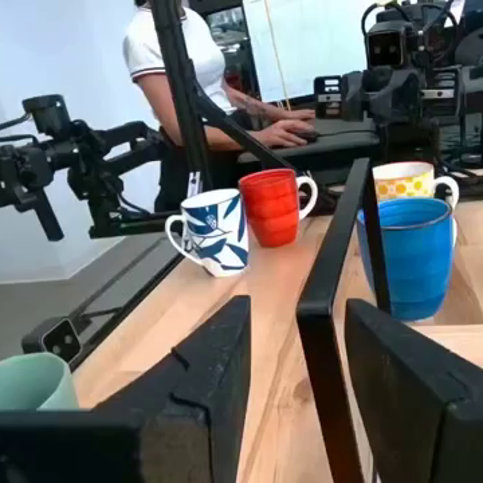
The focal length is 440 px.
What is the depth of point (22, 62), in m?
2.68
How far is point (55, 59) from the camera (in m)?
2.84
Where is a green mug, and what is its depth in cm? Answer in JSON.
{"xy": [26, 383], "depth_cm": 29.9}
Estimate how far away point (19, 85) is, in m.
2.68
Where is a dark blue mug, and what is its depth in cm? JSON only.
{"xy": [419, 267], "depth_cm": 38.8}
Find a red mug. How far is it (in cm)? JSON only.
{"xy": [267, 187], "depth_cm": 62.2}
